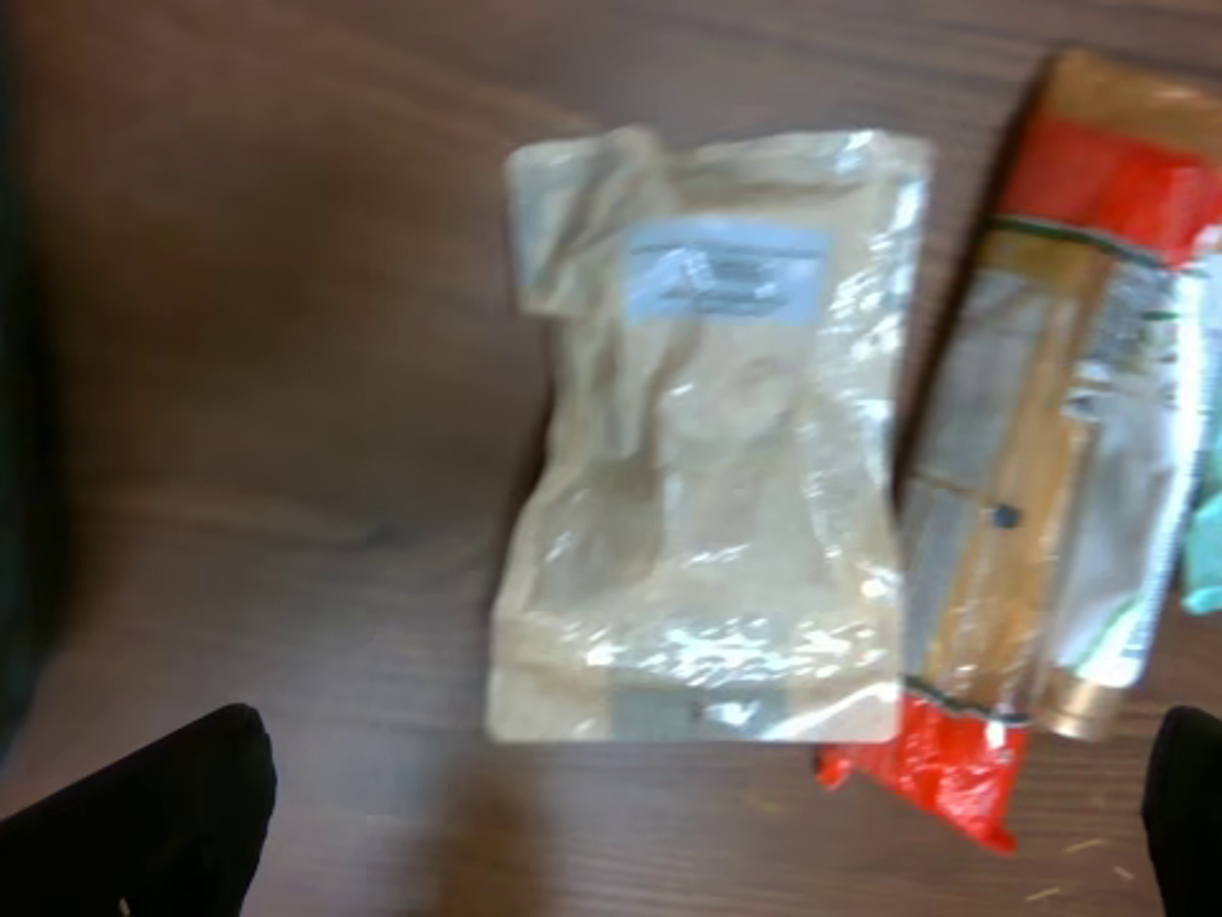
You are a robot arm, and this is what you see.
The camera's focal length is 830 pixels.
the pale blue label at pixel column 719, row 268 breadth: 0.033 metres
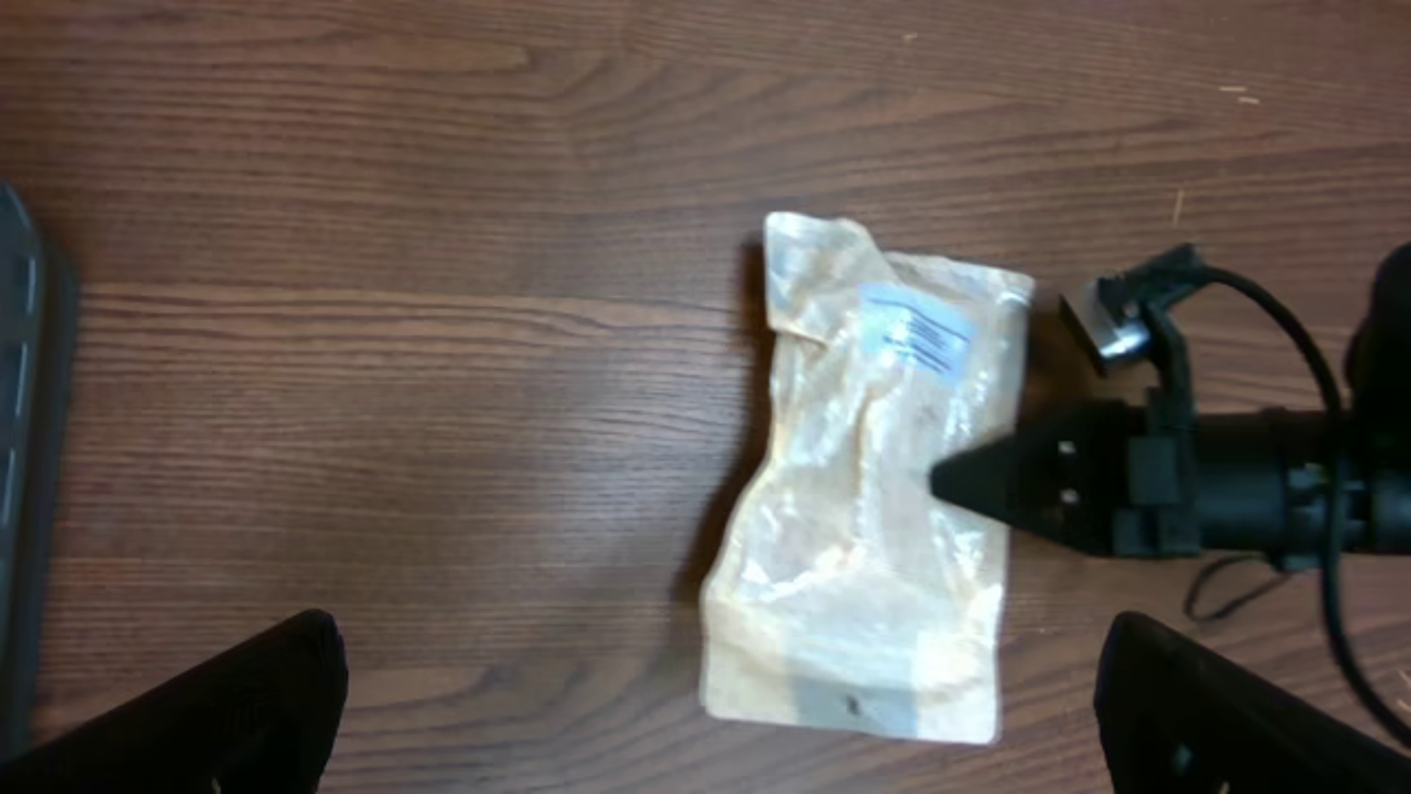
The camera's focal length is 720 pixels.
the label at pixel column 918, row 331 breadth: 0.031 metres
